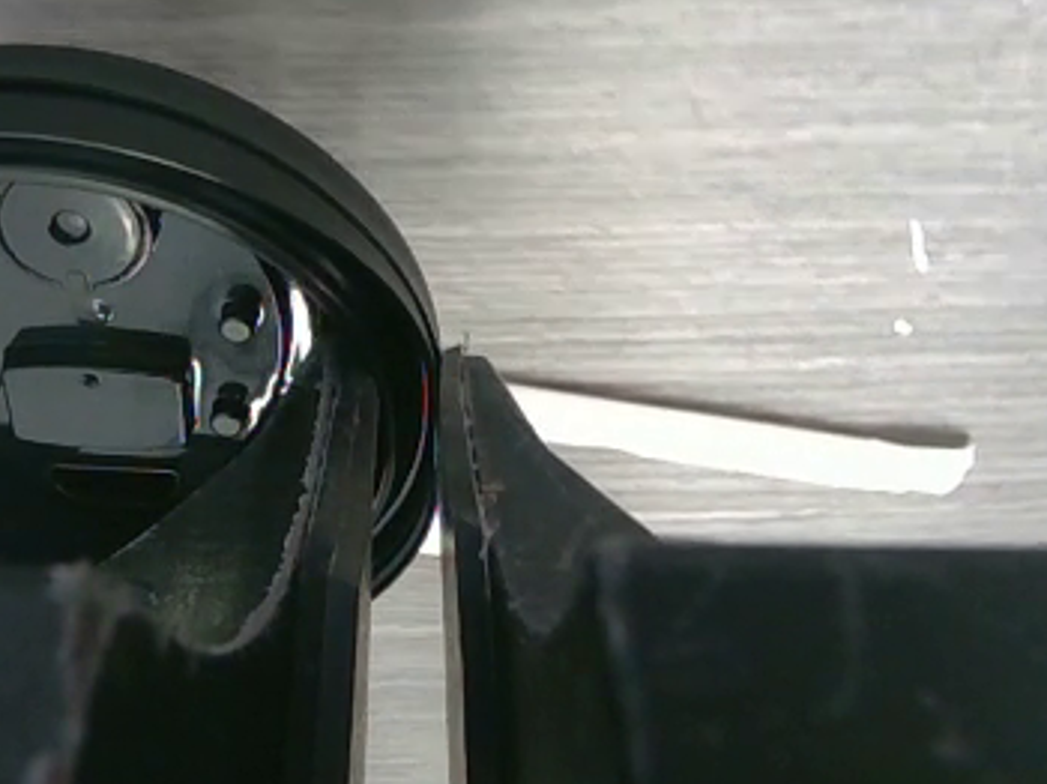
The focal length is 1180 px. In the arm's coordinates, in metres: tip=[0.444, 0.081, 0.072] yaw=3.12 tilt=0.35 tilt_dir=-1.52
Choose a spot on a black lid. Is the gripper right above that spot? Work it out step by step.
Black lid: at (13, 294)
Going straight down, the gripper lands at: (414, 170)
Offset right in the picture ≈ -0.050 m
Offset up in the picture ≈ 0.007 m (measured parallel to the ground, though from here the point appears below the landing spot)
Picture right, in the arm's axes = (cos(yaw), sin(yaw)) = (cos(3.12), sin(3.12)) = (-1.000, 0.022)
Picture up, in the arm's axes = (-sin(yaw), cos(yaw)) = (-0.022, -1.000)
Move = offset right × picture right + offset up × picture up = -0.050 × (-1.000, 0.022) + 0.007 × (-0.022, -1.000) = (0.050, -0.008) m
New position = tip + move = (0.444, 0.081) + (0.050, -0.008) = (0.494, 0.073) m
Distance to move = √(0.050² + (-0.008)²) = 0.051 m
Lined up (within 0.02 m)? 0.051 ≥ 0.02, so no
